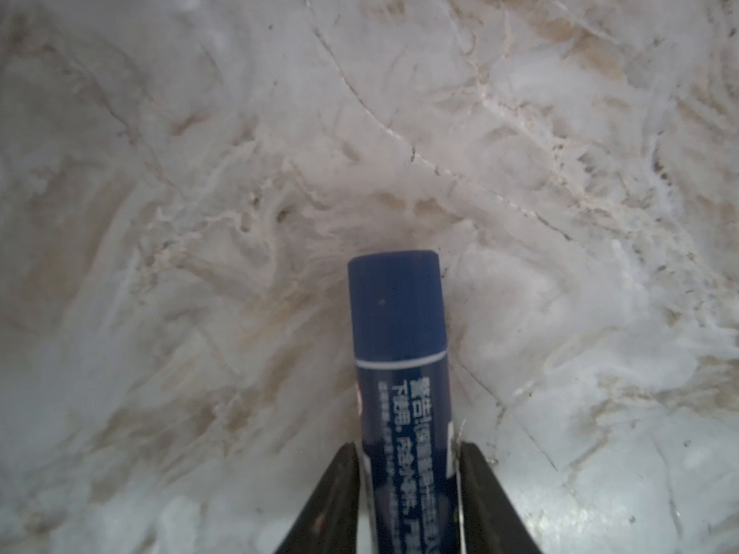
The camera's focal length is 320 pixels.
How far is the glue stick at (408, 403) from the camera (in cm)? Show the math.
Real span ≈ 2.4 cm
Endpoints: (358, 407), (450, 400)
Span in the image = √((450 − 358)² + (407 − 400)²) = 92 px
Depth = focal length × real span / span in the image = 320 × 2.4 / 92 = 8.3 cm
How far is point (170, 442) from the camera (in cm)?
10.0
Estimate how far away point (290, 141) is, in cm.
10.0
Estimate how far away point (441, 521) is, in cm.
8.1
